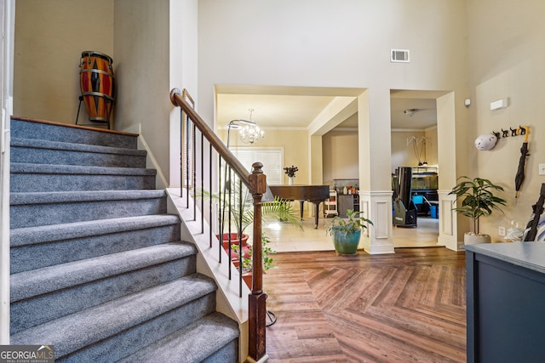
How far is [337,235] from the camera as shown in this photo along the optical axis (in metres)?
3.38

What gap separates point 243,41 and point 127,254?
3260 millimetres

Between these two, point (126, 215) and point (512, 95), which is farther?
point (512, 95)

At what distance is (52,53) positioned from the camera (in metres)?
2.77

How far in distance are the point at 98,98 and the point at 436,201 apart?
7.88m

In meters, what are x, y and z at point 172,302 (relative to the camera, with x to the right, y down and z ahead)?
(-0.51, 0.62, 1.24)

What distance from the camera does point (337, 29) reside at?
3.64 metres

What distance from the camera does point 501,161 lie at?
130 inches

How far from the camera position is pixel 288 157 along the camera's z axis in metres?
7.50

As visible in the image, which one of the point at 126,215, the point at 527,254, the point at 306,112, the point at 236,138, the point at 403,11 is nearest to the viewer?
the point at 527,254

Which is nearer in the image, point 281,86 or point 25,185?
point 25,185

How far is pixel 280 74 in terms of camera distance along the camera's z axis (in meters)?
3.55

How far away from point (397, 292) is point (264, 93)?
3135 mm

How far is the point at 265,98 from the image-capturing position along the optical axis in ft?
16.3

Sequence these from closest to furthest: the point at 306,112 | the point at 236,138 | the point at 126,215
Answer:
the point at 126,215
the point at 306,112
the point at 236,138

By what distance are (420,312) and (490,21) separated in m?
4.06

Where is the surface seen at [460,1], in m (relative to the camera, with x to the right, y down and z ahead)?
(2.91, -2.80, 3.78)

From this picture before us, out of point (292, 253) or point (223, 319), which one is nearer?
point (223, 319)

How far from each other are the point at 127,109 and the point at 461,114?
182 inches

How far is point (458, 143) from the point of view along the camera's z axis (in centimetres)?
373

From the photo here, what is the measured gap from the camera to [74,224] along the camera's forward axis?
1.35 m

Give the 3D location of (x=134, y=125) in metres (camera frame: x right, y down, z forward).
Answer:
(-1.40, -0.57, 2.46)

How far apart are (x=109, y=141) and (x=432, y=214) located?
7666mm
